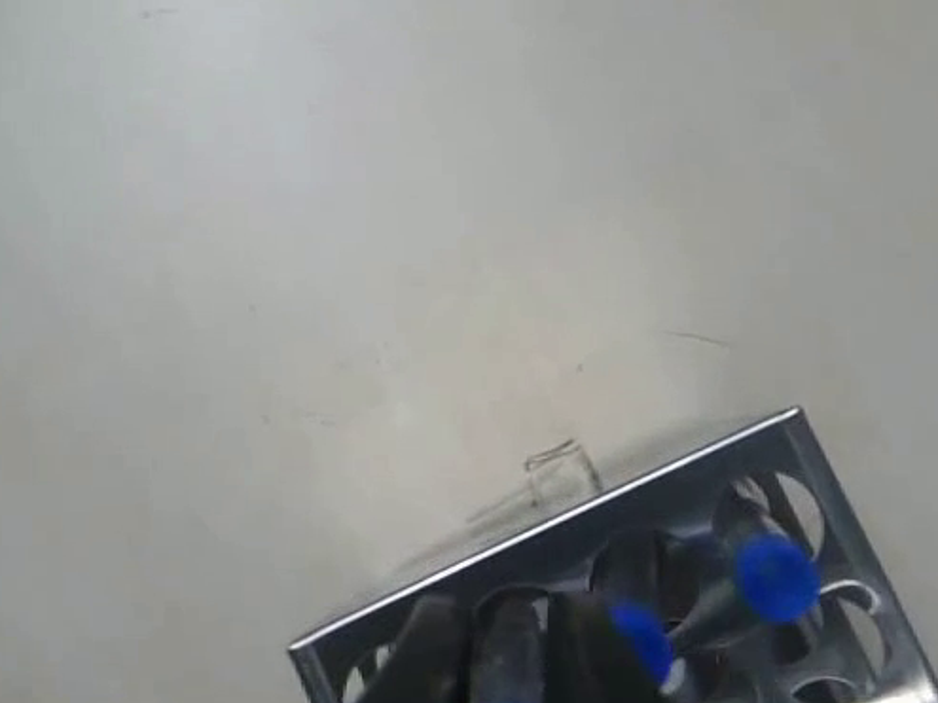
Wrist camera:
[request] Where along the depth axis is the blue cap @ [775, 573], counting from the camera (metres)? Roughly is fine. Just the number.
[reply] 0.14
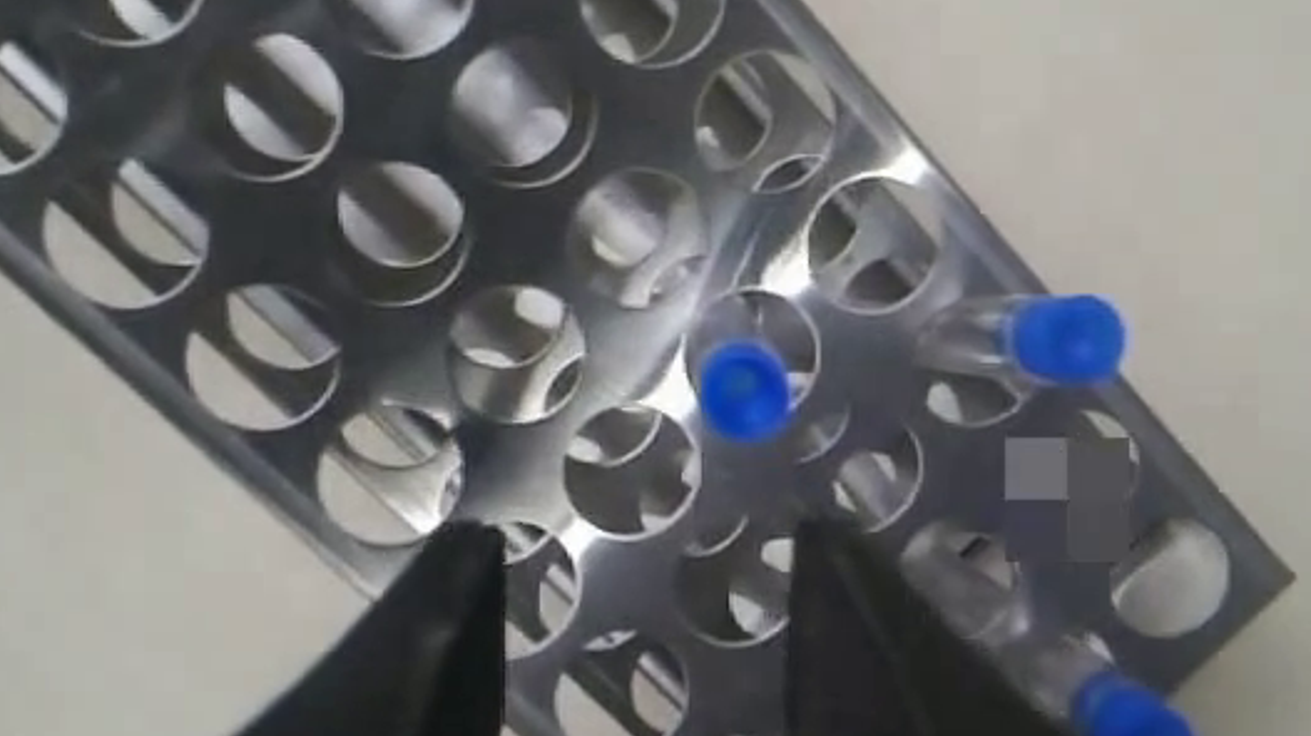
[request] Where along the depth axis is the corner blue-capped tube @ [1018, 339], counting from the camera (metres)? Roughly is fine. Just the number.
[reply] 0.17
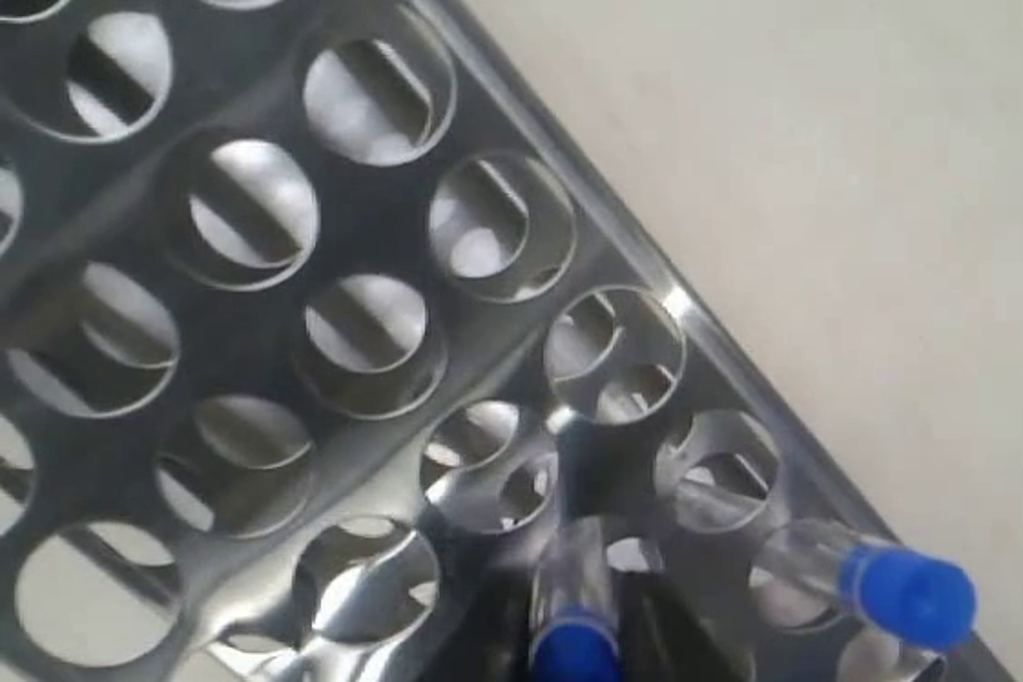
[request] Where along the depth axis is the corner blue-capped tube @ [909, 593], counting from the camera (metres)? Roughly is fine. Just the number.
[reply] 0.12
